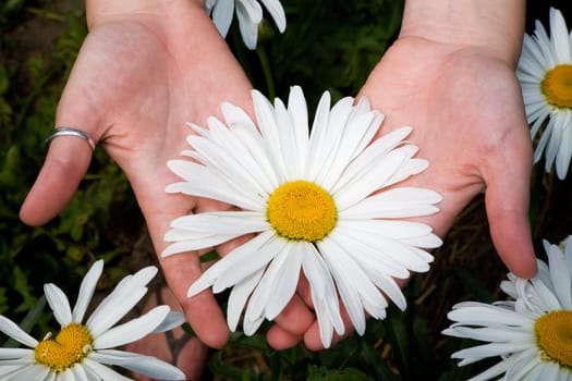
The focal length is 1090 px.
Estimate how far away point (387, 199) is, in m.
0.524
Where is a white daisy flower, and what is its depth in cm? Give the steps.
Pixel: (304, 209)
Opposite edges: (169, 166), (437, 246)
Size in pixels = sqrt((437 - 169)^2 + (246 - 166)^2) = 280 px
Physical size: about 13.4 cm
Depth = focal length * physical size / size in pixels = 1090 * 13.4 / 280 = 52.2 cm
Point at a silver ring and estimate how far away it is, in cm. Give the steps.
Pixel: (71, 134)
Opposite edges: (52, 132), (93, 140)
Size in pixels = sqrt((93 - 52)^2 + (140 - 132)^2) = 42 px
Physical size: about 1.9 cm
Depth = focal length * physical size / size in pixels = 1090 * 1.9 / 42 = 49.3 cm
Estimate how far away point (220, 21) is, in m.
0.620
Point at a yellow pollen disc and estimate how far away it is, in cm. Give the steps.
Pixel: (302, 211)
Opposite edges: (268, 203), (336, 220)
Size in pixels = sqrt((336 - 268)^2 + (220 - 203)^2) = 70 px
Physical size: about 3.4 cm
Depth = focal length * physical size / size in pixels = 1090 * 3.4 / 70 = 52.9 cm
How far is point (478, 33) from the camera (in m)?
0.574
